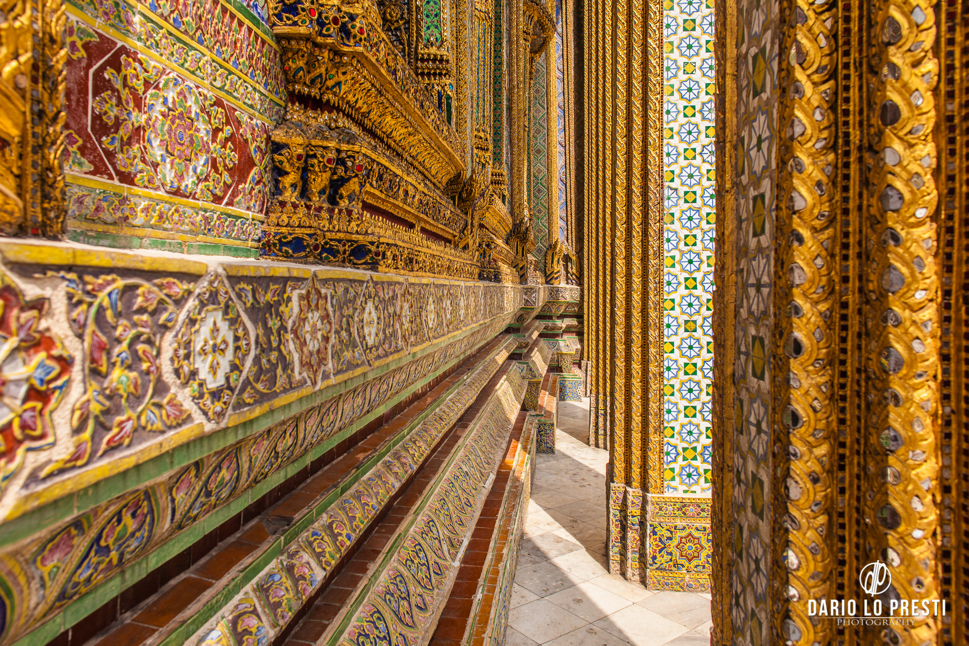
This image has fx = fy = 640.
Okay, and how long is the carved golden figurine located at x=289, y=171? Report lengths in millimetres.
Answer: Probably 210 mm.
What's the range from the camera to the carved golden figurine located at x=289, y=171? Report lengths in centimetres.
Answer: About 243.6 cm from the camera.
